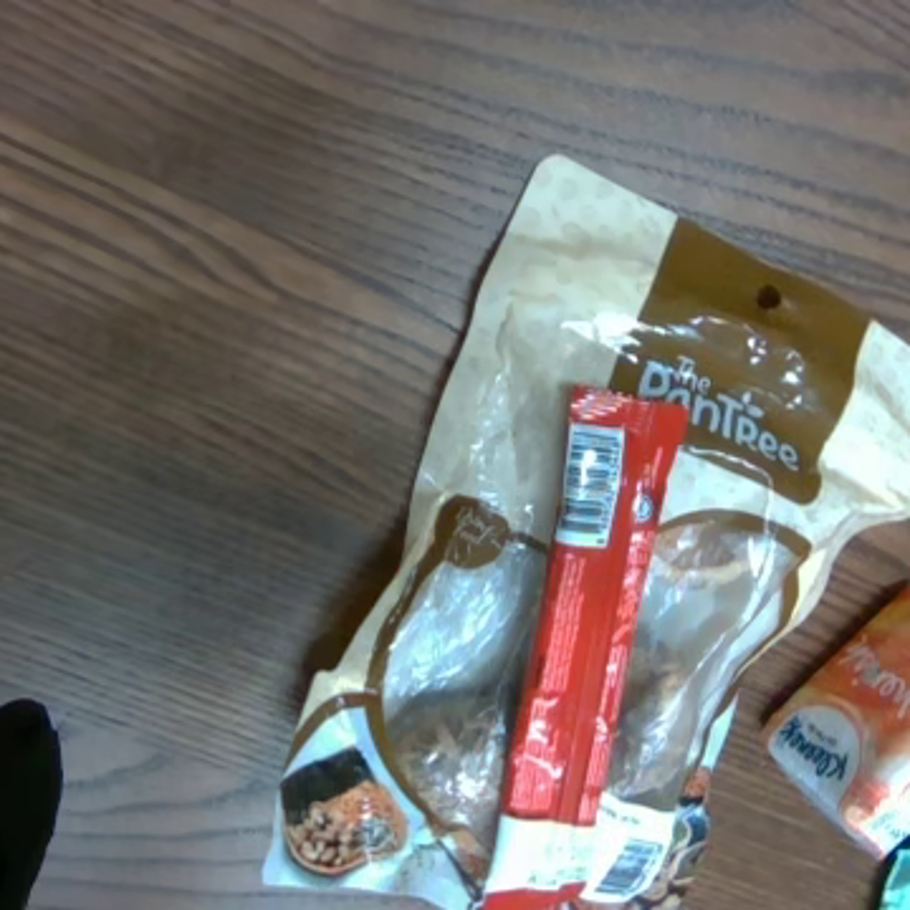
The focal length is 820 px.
From the wrist camera view, is the small orange packet on the gripper's left side? (yes/no)

No.

sideways offset the red stick pack vs gripper
Report lengths in centimeters. Use a full sentence.

Taken left-right from the claw, the red stick pack is located 3.1cm right.

My fingers vs the cream-and-brown snack bag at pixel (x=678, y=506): how far apart, left to right (centimeters)? Use a full sentence.

The side offset from the fingertips to the cream-and-brown snack bag works out to 5.7cm right.

What's the distance to the small orange packet from the camera position (centimeters)? Use a full sentence.

The distance from the camera to the small orange packet is 24.3cm.

If we only count the gripper's forward direction, how far is the cream-and-brown snack bag from the fingertips (centimeters)? Use a full sentence.

The approach depth from the fingertips to the cream-and-brown snack bag is about 13.3cm.

Is the gripper going to be short of the red stick pack even after moving 7cm in the direction it points? (yes/no)

Yes.

